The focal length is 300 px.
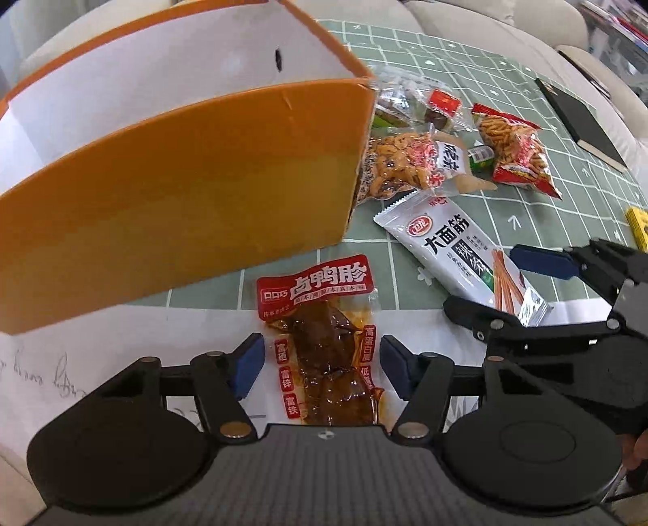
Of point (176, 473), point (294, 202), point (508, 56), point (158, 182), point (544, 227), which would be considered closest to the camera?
point (176, 473)

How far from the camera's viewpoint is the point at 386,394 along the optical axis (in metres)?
0.15

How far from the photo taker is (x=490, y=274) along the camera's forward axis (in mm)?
184

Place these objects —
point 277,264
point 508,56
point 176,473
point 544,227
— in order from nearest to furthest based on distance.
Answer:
1. point 176,473
2. point 277,264
3. point 544,227
4. point 508,56

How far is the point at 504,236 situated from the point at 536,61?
0.67 meters

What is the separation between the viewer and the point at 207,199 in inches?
4.73

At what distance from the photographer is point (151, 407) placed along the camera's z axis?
6.1 cm

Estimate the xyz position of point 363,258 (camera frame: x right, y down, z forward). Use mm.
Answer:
(21, -7, 168)

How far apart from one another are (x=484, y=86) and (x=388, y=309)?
394 millimetres

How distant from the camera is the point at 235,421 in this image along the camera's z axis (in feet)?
0.21

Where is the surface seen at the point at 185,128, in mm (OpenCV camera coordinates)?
(-47, -48, 86)

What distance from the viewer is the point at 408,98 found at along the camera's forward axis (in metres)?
0.23

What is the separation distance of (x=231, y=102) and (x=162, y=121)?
0.02 metres

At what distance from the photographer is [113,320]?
164 millimetres

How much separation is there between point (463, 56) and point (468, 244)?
453mm

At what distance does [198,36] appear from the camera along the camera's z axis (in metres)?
0.20

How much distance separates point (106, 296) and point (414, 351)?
0.640ft

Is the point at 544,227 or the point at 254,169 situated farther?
the point at 544,227

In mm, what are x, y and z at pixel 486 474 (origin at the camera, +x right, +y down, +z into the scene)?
(31, 39, 42)

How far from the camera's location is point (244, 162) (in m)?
0.11

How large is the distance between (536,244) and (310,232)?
194 mm

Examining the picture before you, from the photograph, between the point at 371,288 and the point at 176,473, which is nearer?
the point at 176,473

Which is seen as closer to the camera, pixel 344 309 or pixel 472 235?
pixel 344 309
